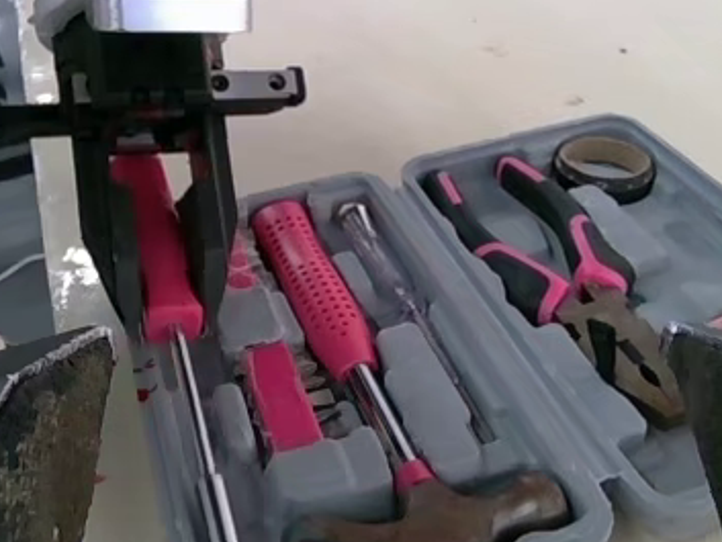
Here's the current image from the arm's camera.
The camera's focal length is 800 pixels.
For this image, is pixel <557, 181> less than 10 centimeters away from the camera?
No
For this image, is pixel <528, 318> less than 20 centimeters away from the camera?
No
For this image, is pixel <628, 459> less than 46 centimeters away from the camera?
Yes
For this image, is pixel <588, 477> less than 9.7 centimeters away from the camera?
No
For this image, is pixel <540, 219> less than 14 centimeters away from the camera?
No
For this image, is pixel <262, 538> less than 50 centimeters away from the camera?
Yes
